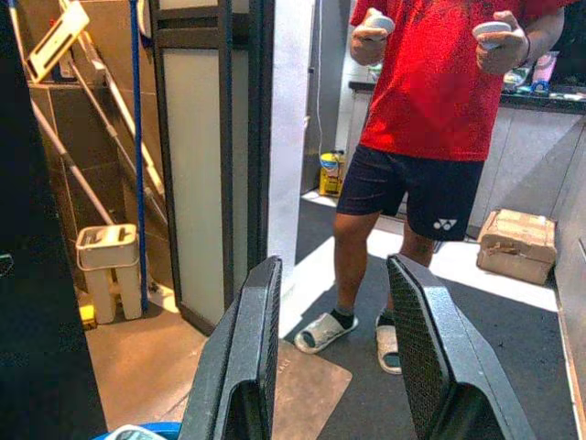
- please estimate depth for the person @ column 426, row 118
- The person @ column 426, row 118 sits about 39.0 inches away.
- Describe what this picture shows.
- A person in a red shirt, dark shorts and light slippers stands holding a small white object in each hand, with a cardboard box on the floor behind, cleaning tools beyond a doorway on the left, and two black gripper jaws in the foreground.
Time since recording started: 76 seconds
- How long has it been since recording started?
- It has been 76 seconds since recording started.
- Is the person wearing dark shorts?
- Yes, the person is wearing dark shorts.
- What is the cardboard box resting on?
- The floor.
